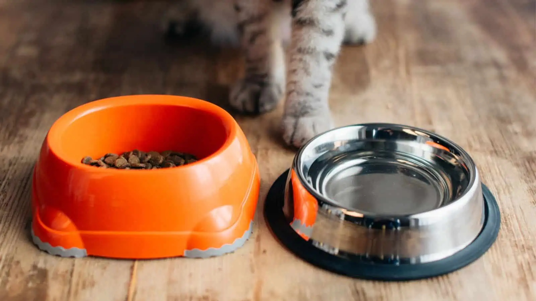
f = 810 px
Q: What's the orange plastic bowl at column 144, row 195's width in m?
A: around 0.184 meters
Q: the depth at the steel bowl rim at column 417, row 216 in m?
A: around 0.628 meters
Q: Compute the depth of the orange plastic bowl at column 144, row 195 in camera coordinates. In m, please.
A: around 0.639 meters
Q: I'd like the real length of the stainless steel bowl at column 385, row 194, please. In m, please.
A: around 0.170 meters
